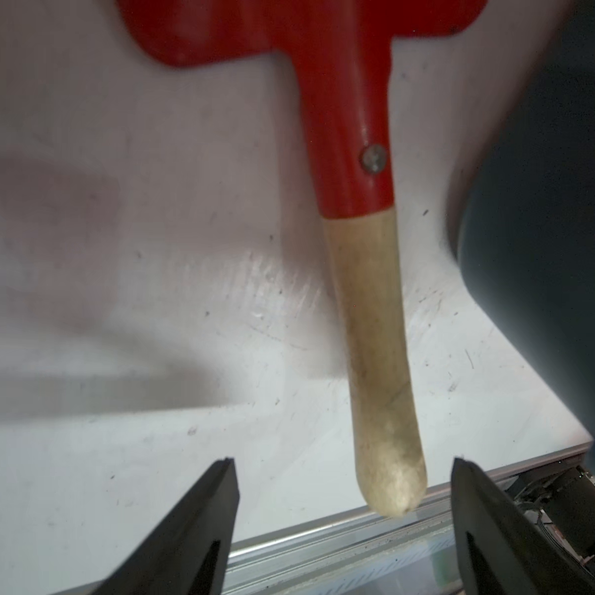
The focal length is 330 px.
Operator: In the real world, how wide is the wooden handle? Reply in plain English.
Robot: A gripper closing on the wooden handle needs an opening of about 15 mm.
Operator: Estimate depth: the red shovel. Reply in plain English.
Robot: From the viewpoint of this photo, the red shovel is 57 mm away.
